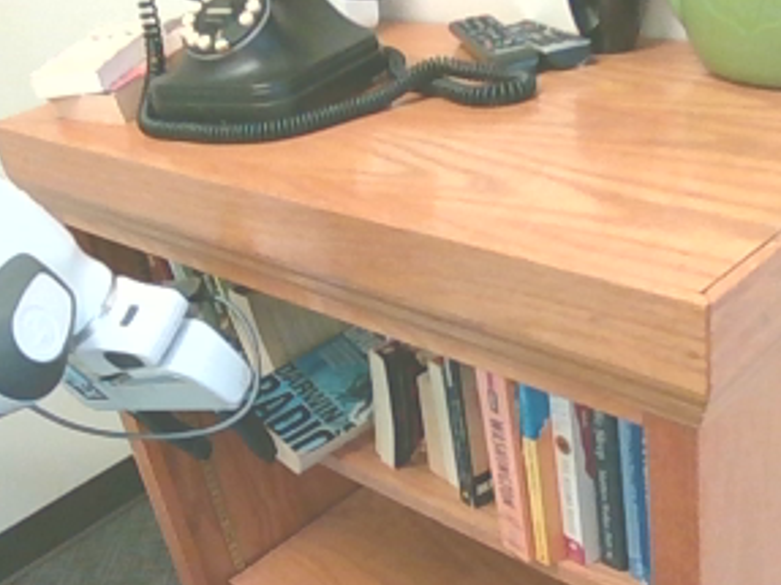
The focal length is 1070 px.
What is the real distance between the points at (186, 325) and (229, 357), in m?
0.043
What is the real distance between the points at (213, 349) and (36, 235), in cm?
15.4
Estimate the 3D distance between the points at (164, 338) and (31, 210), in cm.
13.2
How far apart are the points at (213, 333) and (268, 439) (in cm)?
14.3
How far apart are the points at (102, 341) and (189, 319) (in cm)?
6.8
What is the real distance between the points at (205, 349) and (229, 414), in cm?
8.5
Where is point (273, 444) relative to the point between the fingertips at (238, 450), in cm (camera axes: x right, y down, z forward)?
3.8, -0.6, -3.2
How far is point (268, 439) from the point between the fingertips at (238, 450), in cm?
5.3
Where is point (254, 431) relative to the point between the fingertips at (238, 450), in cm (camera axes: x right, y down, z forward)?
2.5, -1.9, -5.8
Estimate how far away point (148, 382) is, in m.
0.885
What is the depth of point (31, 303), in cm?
73.9
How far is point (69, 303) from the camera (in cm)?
77.2
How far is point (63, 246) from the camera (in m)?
0.800
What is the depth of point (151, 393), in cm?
90.1
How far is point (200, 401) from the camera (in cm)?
87.9
